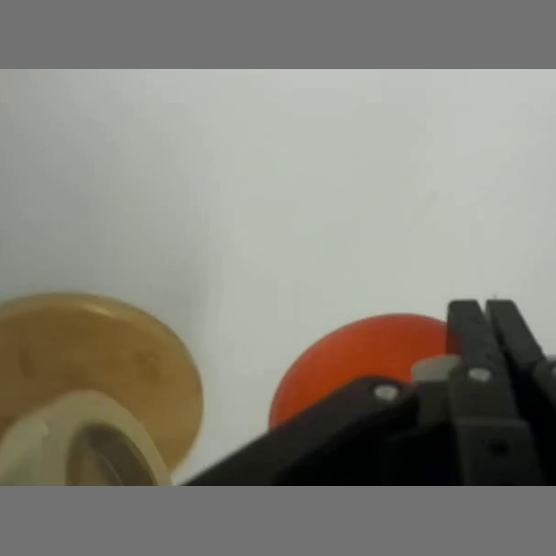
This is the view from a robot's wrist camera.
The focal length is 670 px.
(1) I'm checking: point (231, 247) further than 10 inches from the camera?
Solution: yes
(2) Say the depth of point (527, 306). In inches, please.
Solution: 18.3
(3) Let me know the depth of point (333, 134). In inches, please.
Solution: 15.3
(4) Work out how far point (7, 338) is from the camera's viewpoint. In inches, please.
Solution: 15.8
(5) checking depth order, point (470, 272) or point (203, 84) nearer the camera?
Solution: point (203, 84)
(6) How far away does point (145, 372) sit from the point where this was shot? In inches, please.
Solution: 16.8
